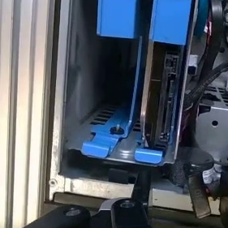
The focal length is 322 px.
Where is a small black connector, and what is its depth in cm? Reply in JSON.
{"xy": [199, 195], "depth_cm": 16.4}
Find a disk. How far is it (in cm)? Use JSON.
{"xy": [165, 89], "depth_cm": 19.2}
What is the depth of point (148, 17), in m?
0.20
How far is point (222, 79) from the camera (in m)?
0.33
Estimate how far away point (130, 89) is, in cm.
32.6
